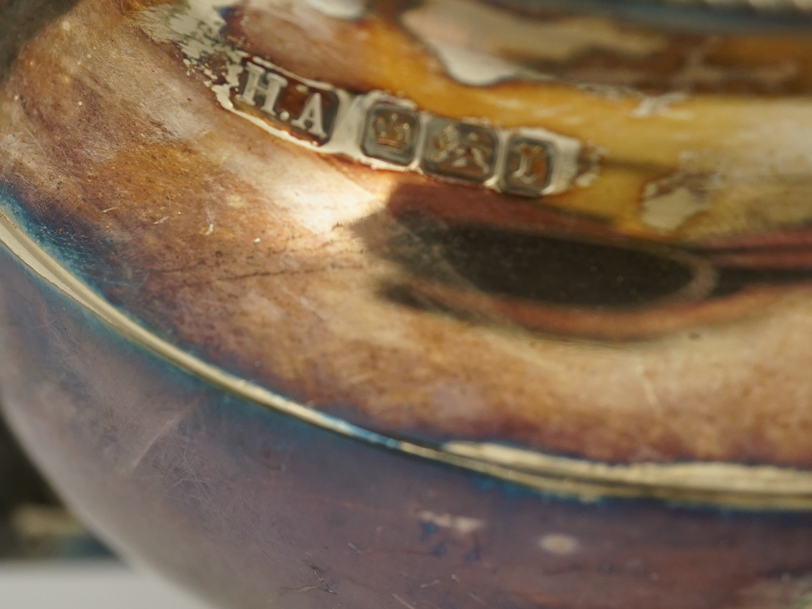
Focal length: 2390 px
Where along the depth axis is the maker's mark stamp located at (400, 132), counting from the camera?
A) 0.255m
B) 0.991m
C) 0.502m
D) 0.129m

D)

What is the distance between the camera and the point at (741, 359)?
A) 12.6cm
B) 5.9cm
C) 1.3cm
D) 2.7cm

A)

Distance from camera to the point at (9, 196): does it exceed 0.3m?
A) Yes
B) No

B)

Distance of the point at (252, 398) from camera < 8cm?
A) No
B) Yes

A)

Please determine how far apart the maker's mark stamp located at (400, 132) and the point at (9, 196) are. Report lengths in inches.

1.0in

